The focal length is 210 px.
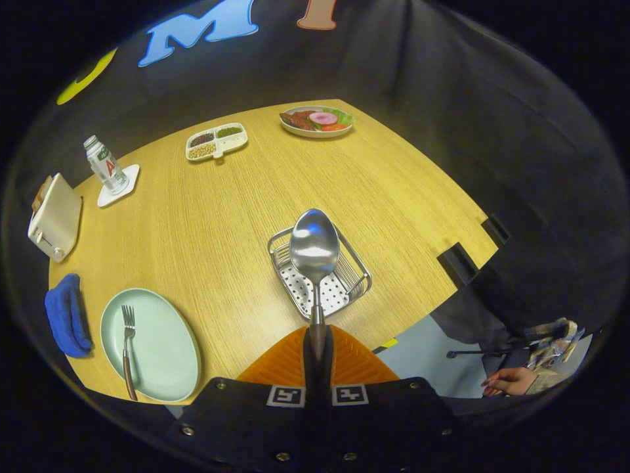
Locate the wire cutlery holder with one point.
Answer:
(348, 276)

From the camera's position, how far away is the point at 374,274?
286mm

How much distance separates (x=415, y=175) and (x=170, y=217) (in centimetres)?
50.3

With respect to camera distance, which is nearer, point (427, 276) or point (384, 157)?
point (427, 276)

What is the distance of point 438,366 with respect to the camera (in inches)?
30.07

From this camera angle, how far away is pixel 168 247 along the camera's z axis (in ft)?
0.94

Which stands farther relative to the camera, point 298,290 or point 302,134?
point 302,134

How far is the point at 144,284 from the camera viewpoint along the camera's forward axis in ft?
0.81

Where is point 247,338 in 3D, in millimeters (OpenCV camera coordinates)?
(-88, 150, 233)

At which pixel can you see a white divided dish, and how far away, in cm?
(216, 141), 41.9 cm

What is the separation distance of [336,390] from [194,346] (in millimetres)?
225

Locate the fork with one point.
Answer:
(126, 351)

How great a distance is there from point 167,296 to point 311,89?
0.78 m

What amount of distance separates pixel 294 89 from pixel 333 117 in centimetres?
24.2

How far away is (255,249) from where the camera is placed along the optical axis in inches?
11.85

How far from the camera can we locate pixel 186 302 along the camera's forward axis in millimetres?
247

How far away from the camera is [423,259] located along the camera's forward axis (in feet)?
0.99

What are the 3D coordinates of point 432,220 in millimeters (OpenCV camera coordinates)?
(215, -35, 346)

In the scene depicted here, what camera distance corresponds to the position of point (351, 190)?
14.53 inches

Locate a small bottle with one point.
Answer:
(105,164)

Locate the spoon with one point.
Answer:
(314, 246)

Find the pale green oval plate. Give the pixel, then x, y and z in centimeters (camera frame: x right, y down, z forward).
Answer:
(165, 341), at (-21.3, 16.9, 20.3)
